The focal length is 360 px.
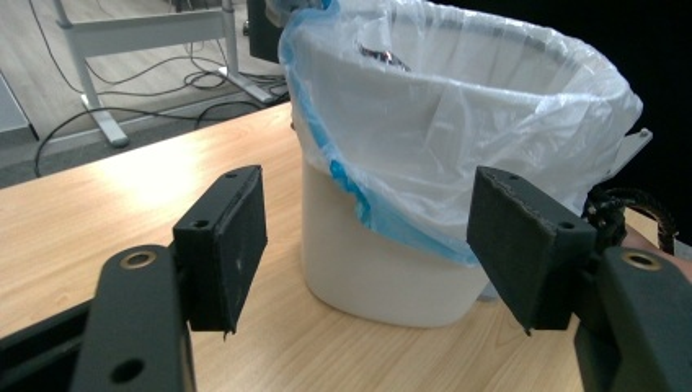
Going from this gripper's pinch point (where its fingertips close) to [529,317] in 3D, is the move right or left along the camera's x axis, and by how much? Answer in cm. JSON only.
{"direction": "right", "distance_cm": 3.7}

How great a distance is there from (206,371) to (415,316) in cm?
18.4

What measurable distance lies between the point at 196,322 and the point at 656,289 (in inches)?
3.57

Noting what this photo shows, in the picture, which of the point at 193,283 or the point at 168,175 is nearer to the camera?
the point at 193,283

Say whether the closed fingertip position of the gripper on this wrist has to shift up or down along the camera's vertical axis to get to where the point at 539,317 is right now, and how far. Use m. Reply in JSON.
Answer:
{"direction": "down", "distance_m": 0.032}

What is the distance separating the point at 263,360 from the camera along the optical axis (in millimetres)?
301

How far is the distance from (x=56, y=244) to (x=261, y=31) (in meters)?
2.055

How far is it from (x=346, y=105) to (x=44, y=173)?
5.425ft

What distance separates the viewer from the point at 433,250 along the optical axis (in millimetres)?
216

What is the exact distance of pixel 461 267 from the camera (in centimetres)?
26.9

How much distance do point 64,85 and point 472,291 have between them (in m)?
2.330

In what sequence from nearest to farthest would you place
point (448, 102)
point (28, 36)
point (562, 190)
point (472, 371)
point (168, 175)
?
point (448, 102), point (562, 190), point (472, 371), point (168, 175), point (28, 36)

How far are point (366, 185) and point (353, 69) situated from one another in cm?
6.2

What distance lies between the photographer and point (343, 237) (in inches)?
10.83

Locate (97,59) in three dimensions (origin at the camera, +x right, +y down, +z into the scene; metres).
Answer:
(-1.528, -0.839, 2.155)

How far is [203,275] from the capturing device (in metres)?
0.076

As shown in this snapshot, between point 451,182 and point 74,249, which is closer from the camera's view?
point 451,182

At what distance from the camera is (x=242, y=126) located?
582 mm

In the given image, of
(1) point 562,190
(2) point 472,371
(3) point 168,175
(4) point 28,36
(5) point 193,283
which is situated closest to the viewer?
(5) point 193,283

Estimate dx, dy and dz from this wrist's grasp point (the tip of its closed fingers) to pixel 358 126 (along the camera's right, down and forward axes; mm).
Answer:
(2, -33, 86)

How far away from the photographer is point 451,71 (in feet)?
1.110

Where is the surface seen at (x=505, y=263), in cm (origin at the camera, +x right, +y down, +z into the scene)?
(4.1, 1.7, 9.0)

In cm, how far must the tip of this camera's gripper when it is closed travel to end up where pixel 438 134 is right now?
9.2

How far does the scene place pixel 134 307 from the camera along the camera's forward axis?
0.059 metres

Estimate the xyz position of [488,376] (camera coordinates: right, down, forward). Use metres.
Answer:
(0.126, 0.160, 0.312)

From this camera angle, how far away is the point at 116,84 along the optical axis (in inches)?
77.04
